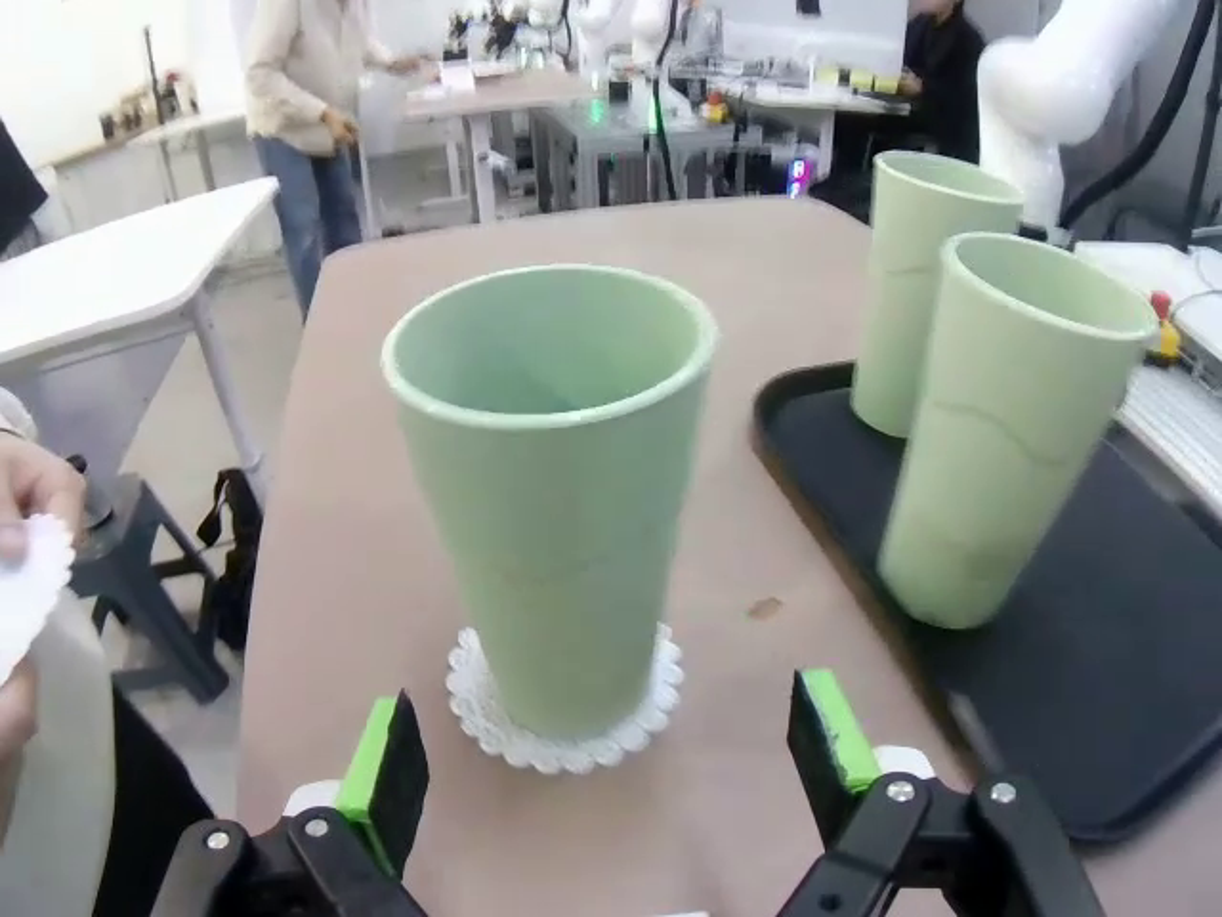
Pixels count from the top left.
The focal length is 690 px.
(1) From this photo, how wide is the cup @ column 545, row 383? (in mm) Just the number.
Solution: 72
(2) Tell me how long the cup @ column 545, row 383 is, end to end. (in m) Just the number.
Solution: 0.135
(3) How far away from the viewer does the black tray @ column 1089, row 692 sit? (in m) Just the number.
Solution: 0.248
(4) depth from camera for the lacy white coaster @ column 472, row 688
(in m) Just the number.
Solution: 0.272
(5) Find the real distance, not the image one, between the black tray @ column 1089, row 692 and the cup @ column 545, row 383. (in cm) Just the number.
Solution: 27.3
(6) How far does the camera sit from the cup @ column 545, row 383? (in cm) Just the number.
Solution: 22.8
